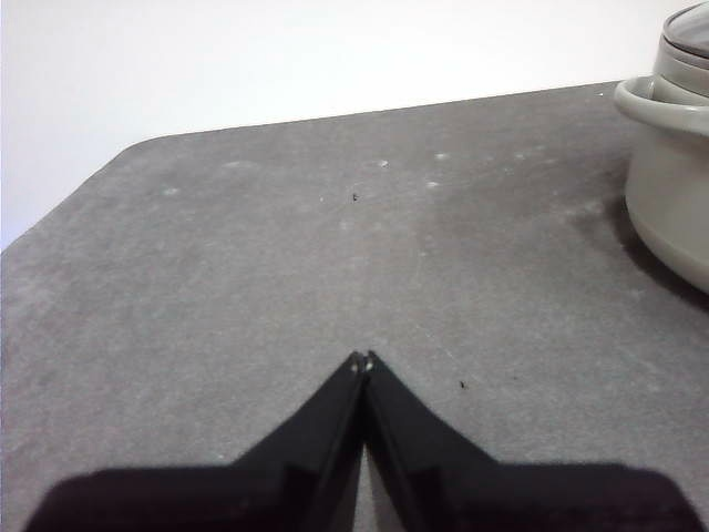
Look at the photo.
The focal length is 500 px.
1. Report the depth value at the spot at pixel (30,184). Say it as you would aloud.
seventy-nine centimetres
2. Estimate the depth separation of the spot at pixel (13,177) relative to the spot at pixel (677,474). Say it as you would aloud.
fifty-seven centimetres
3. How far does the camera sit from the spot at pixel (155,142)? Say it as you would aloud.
seventy-four centimetres
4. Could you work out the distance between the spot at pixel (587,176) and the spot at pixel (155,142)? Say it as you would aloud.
fifty-nine centimetres
